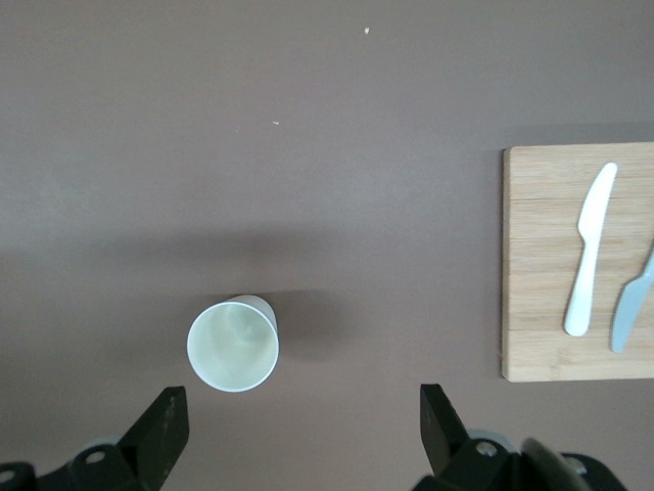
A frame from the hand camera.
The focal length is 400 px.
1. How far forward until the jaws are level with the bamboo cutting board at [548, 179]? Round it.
Something like 0.23 m.
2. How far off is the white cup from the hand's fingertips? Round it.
Something like 0.25 m.
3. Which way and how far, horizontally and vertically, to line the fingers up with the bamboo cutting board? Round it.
Shift it 0.23 m to the right and 0.10 m up.
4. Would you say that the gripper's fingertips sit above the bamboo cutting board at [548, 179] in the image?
No.
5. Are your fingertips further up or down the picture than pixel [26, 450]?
In the picture, the fingertips appear further up.
